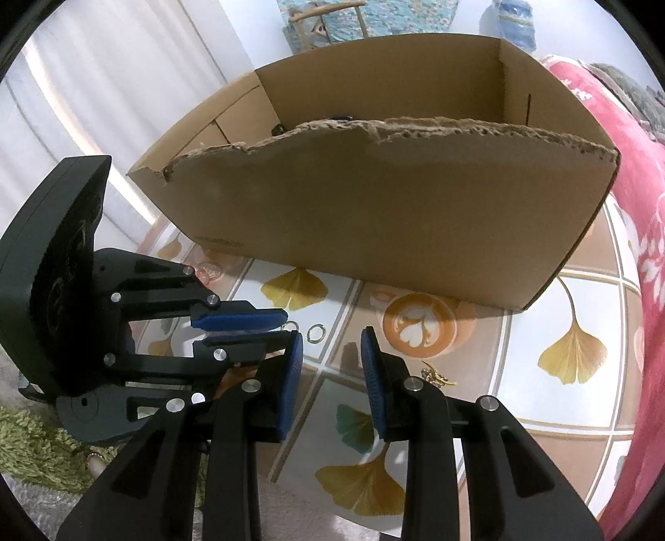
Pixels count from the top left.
Prompt: Work out which of the spot at column 384, row 237 and the spot at column 354, row 373 is closer to the camera.
Response: spot at column 384, row 237

Prompt: How far into the scene is the spot at column 425, row 274, counting from the camera? I need it in centimeters. Leave out the unit.
Response: 13.0

Prompt: the depth at the spot at column 398, row 96? I need it in centimeters. Leave out the unit.
Response: 22.2

Prompt: Camera-to-spot at column 284, row 207 range? I need it in centimeters. Leave out the unit.
Response: 12.1

